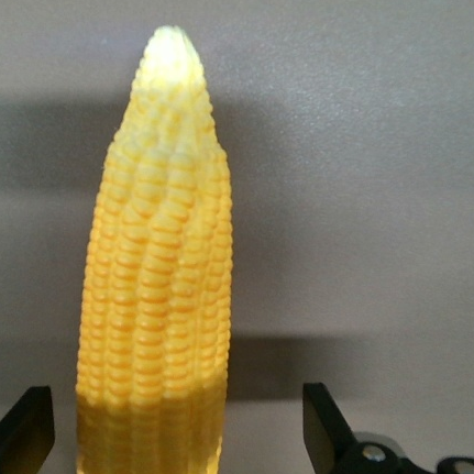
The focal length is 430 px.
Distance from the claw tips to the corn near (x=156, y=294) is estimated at 66 millimetres.
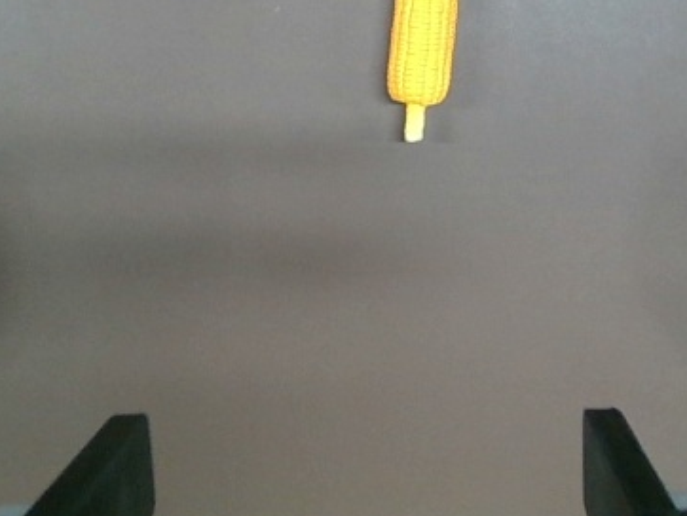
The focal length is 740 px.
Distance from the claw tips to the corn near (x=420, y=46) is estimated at 411 millimetres.
